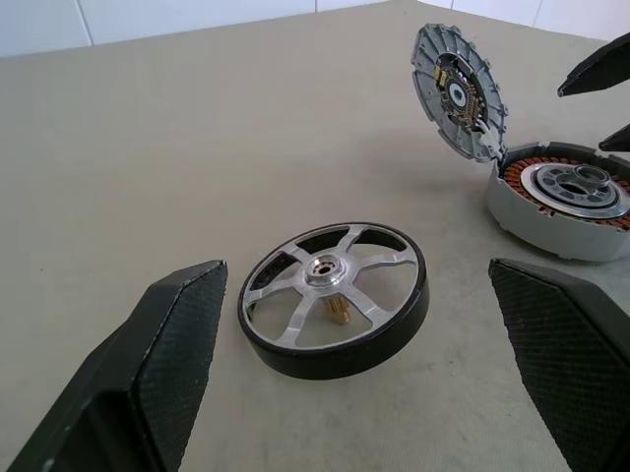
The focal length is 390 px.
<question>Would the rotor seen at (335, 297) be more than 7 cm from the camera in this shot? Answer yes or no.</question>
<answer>yes</answer>
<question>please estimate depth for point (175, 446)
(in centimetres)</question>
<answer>That's 6.8 cm.</answer>
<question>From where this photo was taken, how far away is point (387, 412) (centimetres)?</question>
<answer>It's roughly 14.6 cm from the lens.</answer>
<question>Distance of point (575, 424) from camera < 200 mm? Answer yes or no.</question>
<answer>yes</answer>
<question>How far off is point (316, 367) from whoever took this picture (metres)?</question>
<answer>0.137 m from the camera.</answer>
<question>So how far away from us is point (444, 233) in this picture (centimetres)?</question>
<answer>Around 22.9 cm.</answer>
